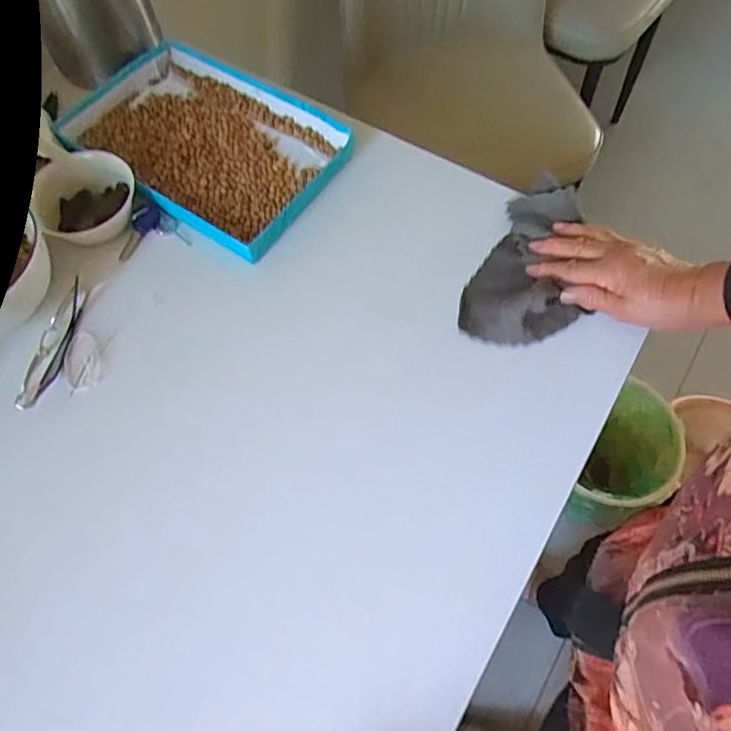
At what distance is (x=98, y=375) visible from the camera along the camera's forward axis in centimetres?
49.0

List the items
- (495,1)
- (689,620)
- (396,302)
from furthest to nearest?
(495,1) → (396,302) → (689,620)

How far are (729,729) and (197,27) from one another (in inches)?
49.61

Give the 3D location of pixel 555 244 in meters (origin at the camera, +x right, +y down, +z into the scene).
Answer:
(0.190, -0.121, 0.532)

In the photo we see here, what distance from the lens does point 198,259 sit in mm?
557

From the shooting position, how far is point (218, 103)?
1.995ft

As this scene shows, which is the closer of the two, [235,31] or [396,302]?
[396,302]

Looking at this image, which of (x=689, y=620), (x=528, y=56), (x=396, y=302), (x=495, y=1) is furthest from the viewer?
(x=495, y=1)

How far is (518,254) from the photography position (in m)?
0.544

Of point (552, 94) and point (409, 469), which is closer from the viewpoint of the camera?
point (409, 469)

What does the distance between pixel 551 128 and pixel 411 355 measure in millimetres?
733

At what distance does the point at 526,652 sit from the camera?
41.54 inches

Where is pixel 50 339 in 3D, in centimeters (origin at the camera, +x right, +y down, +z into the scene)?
(-29.0, -2.4, 49.1)

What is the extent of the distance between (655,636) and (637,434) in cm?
90.6

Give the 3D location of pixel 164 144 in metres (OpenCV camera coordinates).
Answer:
(-0.220, -0.241, 0.583)

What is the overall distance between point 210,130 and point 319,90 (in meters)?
0.672

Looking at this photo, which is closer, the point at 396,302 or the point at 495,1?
the point at 396,302

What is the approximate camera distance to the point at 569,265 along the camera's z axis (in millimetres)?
512

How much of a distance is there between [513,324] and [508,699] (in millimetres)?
851

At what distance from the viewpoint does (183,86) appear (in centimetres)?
61.4

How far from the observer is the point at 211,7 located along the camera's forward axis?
1012 mm

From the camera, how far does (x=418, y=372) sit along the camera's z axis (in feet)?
2.008

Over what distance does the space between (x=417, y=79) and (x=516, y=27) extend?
0.577 m
